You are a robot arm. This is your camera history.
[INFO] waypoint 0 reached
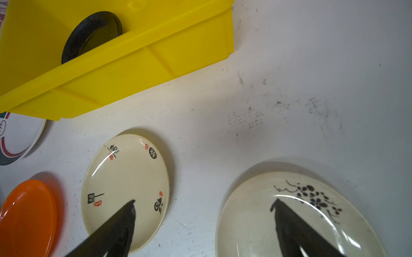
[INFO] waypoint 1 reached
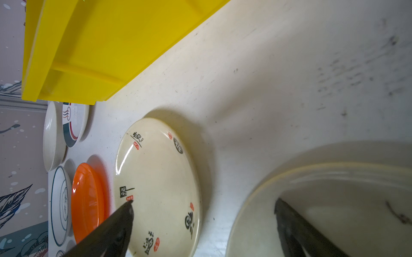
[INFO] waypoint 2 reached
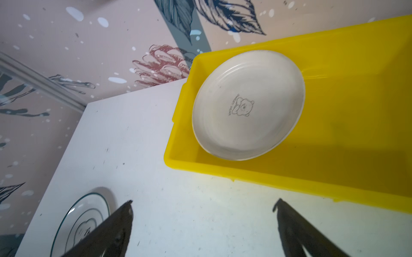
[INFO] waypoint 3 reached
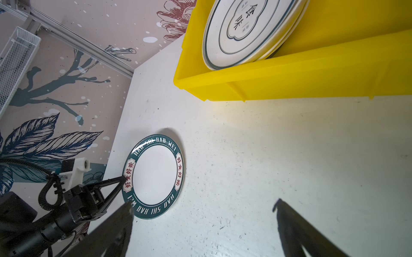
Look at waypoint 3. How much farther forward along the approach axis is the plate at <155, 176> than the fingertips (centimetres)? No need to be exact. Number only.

23

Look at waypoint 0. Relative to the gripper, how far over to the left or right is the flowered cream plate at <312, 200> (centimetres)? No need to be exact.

right: 12

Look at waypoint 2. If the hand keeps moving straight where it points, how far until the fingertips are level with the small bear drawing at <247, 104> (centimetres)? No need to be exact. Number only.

19

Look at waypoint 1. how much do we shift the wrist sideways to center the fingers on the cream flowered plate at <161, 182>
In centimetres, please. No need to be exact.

left: 5

